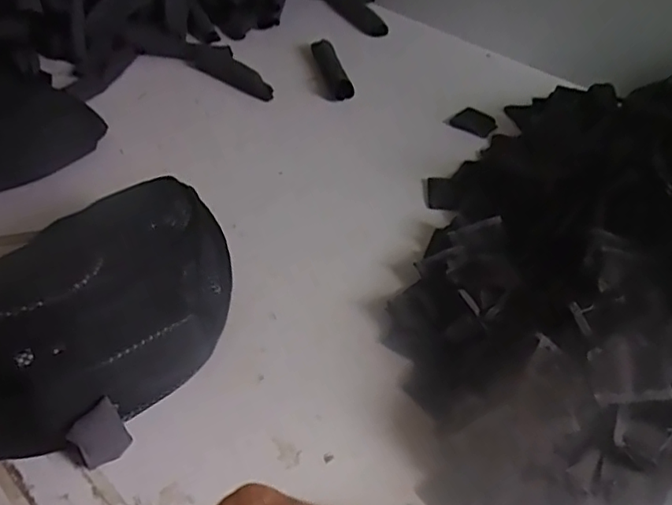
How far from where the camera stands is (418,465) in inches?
17.25

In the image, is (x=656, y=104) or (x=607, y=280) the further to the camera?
(x=656, y=104)

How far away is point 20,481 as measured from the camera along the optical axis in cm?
42.7

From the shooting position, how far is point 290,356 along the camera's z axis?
1.689 feet

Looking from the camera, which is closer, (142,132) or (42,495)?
(42,495)

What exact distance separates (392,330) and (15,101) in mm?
553

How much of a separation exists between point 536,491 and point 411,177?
1.218 feet

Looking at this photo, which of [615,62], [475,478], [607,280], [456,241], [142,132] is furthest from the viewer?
[615,62]

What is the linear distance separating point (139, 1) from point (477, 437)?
785 mm

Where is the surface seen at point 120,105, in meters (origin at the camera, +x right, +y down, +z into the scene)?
(-0.290, -0.197, 0.816)

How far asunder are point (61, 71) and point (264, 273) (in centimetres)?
55.4

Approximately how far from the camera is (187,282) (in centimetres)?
46.4

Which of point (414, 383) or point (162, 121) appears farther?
point (162, 121)

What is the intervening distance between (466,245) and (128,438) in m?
0.332

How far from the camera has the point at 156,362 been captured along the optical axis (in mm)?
458

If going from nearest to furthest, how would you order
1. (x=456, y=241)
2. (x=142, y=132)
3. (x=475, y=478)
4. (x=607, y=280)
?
(x=475, y=478), (x=607, y=280), (x=456, y=241), (x=142, y=132)

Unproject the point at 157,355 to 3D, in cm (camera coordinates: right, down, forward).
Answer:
(-13.4, 7.7, 45.6)

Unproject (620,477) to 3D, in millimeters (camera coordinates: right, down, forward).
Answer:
(192, 152, 410)

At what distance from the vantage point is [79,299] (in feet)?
1.327

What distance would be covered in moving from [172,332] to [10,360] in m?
0.110

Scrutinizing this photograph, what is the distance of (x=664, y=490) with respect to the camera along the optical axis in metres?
0.407

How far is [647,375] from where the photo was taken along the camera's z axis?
1.418 ft

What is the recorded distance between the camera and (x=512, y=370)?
1.481ft
